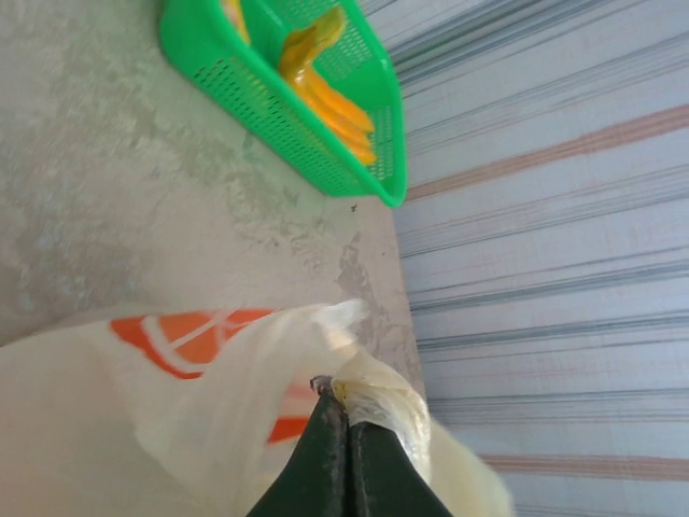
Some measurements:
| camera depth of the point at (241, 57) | 33.9cm. |
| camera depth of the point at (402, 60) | 81.3cm. |
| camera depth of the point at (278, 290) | 45.8cm. |
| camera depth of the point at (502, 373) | 75.5cm. |
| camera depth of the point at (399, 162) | 59.8cm. |
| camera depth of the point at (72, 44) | 30.9cm. |
